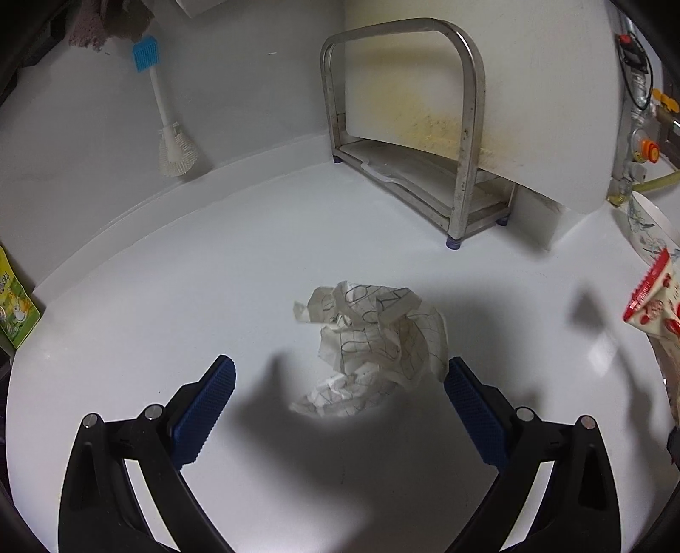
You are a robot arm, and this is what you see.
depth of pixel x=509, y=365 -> approximately 0.124 meters
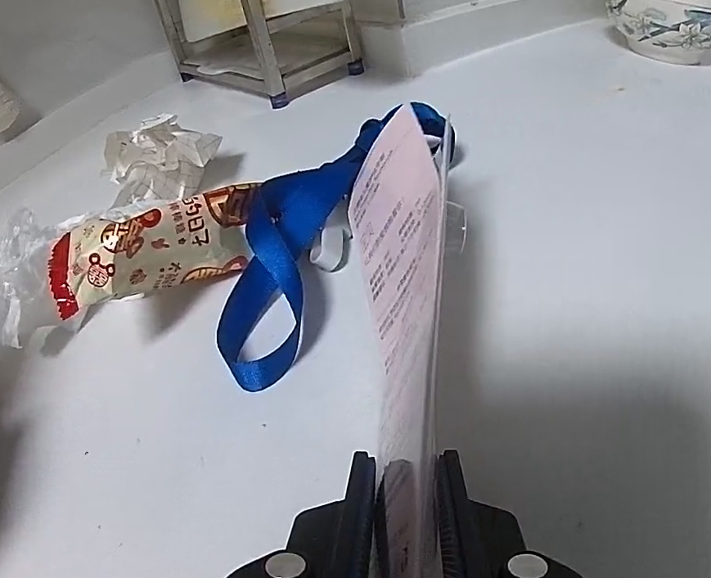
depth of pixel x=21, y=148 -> approximately 0.421 meters
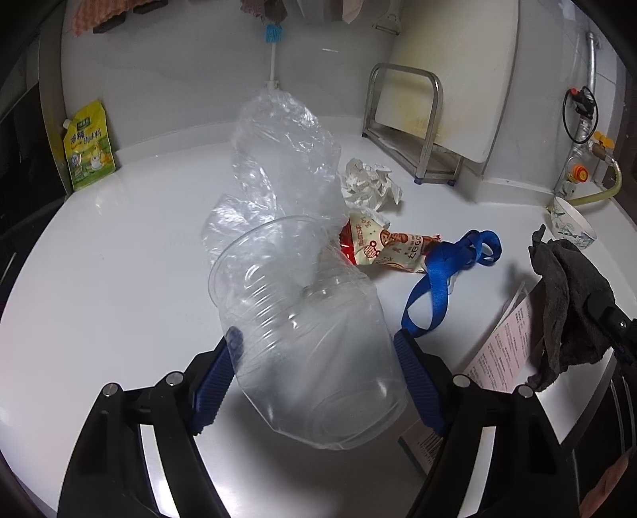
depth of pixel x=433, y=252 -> approximately 0.183 meters
